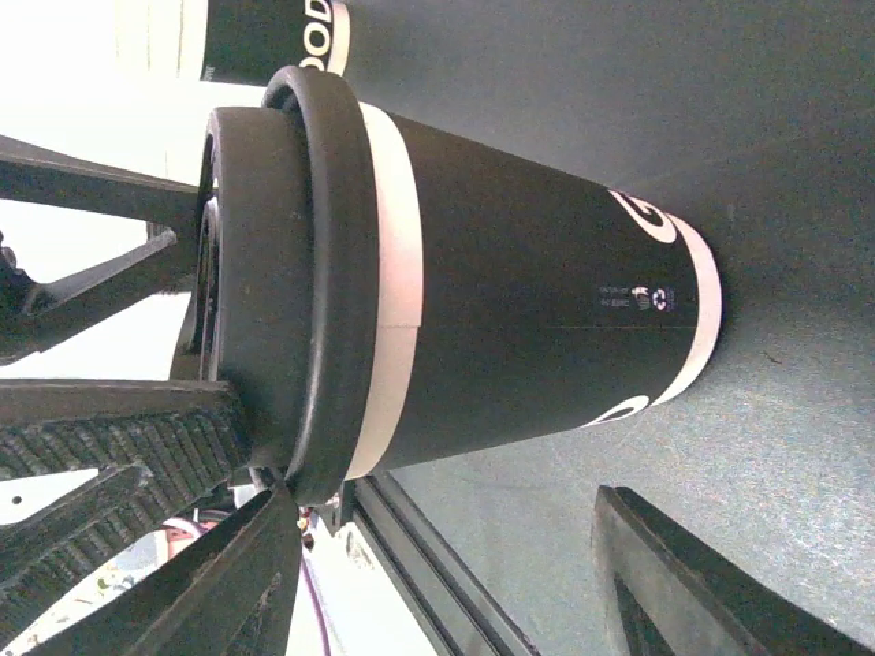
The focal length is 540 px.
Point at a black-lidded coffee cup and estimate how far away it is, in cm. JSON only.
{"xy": [494, 299], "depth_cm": 9.2}
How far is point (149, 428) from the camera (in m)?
0.08
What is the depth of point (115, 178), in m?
0.12
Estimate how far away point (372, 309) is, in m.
0.08
